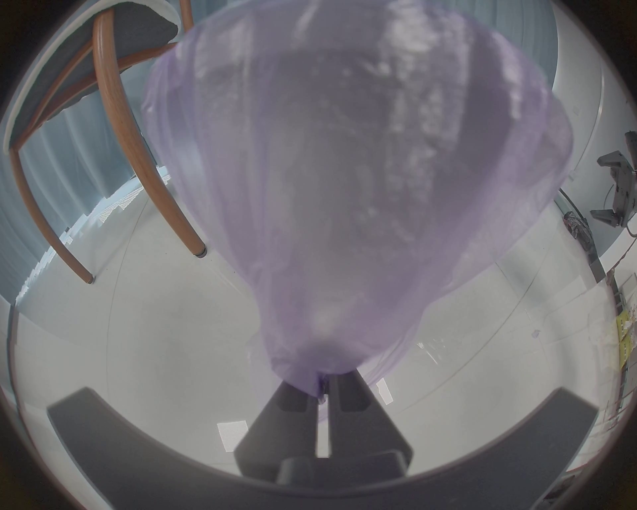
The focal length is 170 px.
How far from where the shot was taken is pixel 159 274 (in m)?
0.294
